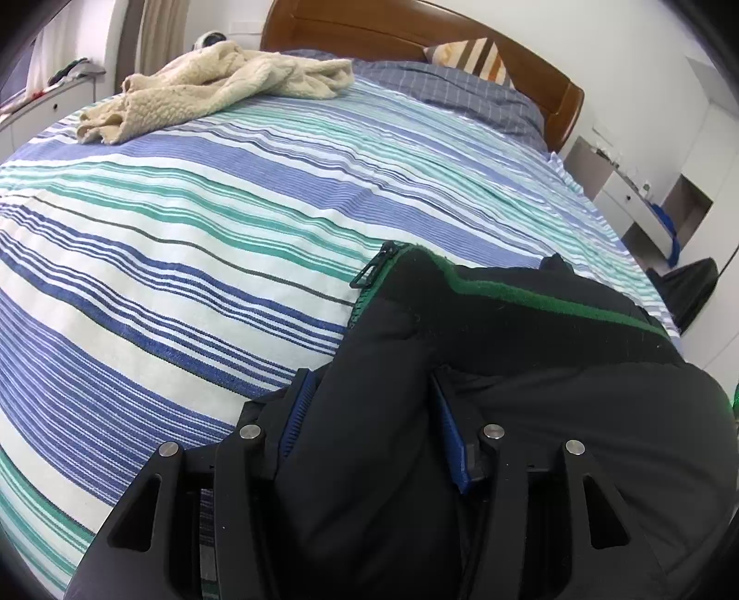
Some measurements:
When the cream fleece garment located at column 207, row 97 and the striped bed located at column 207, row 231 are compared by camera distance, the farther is the cream fleece garment.
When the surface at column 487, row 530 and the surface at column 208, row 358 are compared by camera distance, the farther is the surface at column 208, row 358.
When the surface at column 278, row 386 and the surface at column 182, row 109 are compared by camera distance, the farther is the surface at column 182, row 109.
